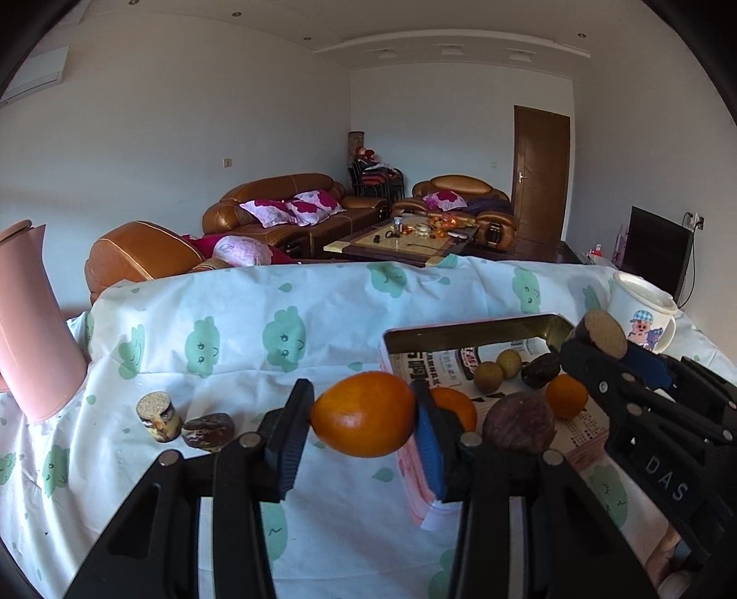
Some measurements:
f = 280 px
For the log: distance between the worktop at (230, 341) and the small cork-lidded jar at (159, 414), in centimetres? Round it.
11 centimetres
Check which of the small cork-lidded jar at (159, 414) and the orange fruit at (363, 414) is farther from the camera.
the small cork-lidded jar
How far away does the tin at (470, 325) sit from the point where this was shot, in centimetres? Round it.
24 centimetres
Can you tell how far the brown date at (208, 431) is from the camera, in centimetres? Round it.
16 centimetres
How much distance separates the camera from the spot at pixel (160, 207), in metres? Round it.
1.81 metres
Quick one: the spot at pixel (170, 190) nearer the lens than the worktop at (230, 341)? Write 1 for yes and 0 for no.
0
